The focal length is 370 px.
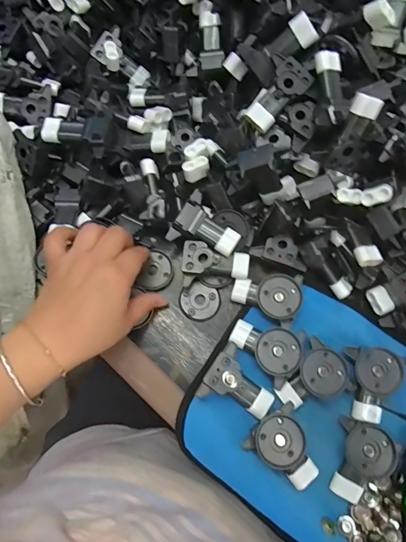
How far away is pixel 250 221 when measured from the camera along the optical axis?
0.372 metres

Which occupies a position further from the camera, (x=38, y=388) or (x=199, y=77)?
(x=199, y=77)

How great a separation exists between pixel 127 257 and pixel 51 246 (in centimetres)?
6.3

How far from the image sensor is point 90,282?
0.296 m

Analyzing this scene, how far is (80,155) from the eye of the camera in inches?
15.38

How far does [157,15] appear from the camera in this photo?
38.6 centimetres

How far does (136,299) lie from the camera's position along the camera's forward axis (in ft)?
1.106

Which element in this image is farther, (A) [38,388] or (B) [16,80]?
(B) [16,80]

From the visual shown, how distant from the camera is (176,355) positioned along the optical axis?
36.0 cm

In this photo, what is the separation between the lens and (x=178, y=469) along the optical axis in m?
0.360

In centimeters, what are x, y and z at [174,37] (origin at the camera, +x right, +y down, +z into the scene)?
(-2.9, -24.1, 38.0)

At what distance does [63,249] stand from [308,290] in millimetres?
233

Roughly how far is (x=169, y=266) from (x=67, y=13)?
326 millimetres

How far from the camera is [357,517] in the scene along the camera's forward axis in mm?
313

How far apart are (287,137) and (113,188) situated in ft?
0.589

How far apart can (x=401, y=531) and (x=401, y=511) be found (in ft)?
0.053

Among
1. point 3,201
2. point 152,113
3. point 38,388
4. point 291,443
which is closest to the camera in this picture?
point 38,388

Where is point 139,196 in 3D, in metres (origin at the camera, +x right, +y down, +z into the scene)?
(-0.061, -0.072, 0.357)

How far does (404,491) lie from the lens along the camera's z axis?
31.9 centimetres

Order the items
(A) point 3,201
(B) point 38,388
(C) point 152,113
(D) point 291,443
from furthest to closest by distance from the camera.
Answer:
(C) point 152,113, (A) point 3,201, (D) point 291,443, (B) point 38,388

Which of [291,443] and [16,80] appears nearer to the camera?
[291,443]

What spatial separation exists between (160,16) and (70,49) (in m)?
0.111

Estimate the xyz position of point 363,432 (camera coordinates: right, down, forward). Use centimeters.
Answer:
(13.7, 13.8, 31.4)
